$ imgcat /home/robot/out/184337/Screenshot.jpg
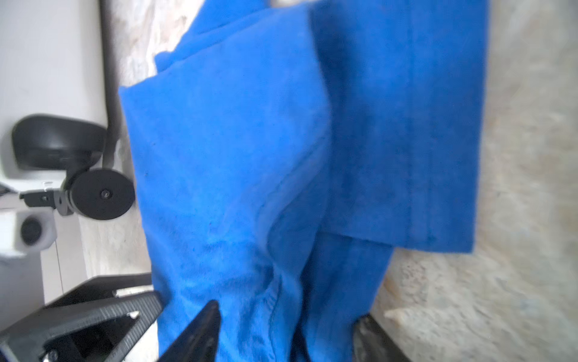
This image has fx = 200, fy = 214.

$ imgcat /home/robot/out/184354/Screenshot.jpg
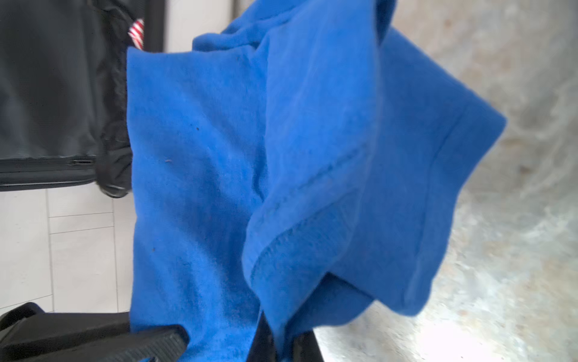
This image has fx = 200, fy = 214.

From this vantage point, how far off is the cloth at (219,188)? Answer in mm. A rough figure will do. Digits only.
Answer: 123
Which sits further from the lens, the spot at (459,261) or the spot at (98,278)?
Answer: spot at (98,278)
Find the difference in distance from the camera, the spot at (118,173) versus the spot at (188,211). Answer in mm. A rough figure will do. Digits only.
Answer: 322
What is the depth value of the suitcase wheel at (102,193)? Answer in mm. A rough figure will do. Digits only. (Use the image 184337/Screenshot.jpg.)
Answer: 241
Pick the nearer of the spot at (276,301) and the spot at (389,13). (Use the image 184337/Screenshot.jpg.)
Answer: spot at (389,13)
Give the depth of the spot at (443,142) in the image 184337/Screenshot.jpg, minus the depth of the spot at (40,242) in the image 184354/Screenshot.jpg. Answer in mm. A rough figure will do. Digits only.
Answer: -424
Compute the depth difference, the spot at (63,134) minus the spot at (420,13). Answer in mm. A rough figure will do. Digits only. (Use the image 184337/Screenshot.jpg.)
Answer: 153
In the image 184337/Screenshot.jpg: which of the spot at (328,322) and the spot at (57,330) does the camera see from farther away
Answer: spot at (57,330)
